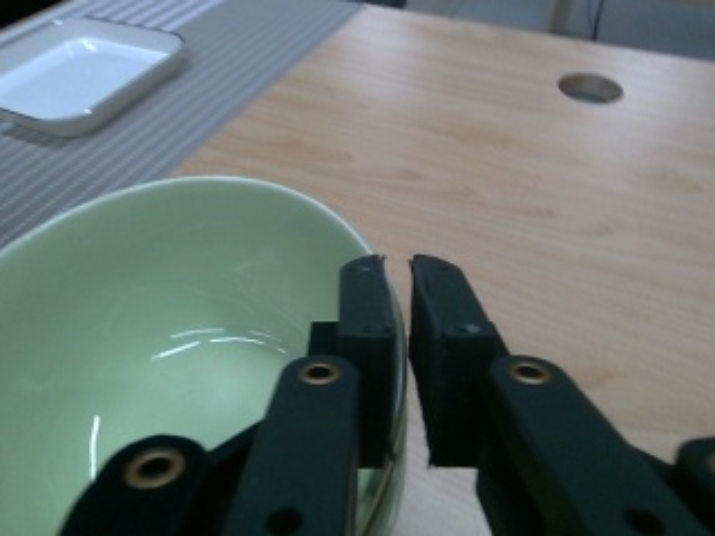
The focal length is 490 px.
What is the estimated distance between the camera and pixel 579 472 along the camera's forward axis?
51 millimetres

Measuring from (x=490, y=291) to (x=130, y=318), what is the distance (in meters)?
0.174

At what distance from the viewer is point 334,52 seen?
0.432m

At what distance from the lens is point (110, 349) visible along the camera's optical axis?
0.471 ft

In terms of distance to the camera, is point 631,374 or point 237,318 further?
point 631,374

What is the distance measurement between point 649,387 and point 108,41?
0.505m

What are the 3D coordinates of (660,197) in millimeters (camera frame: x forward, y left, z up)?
(298, -186, 43)

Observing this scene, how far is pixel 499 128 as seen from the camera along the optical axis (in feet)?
1.149

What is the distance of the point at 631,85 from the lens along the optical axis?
0.385m

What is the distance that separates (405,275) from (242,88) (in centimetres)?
23.4

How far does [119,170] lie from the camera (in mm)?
326

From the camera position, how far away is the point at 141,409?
152 millimetres

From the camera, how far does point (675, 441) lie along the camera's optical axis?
20.1 centimetres

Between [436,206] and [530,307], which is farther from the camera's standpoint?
[436,206]

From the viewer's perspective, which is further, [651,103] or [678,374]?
[651,103]

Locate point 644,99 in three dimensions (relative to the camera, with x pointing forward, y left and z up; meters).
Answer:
(0.372, -0.221, 0.130)

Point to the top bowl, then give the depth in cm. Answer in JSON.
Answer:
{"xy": [141, 367], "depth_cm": 15.5}

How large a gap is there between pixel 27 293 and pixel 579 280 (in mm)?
242
